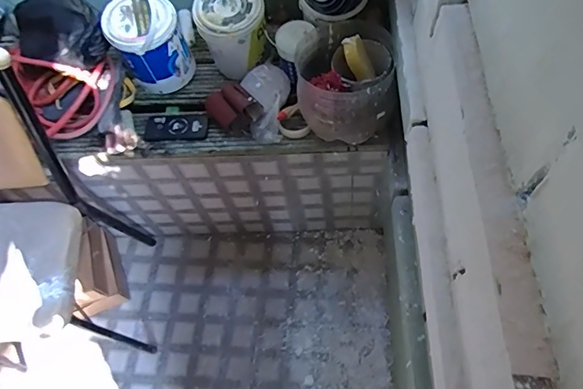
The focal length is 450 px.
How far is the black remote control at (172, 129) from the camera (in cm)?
121.5
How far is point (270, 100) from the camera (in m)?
1.160
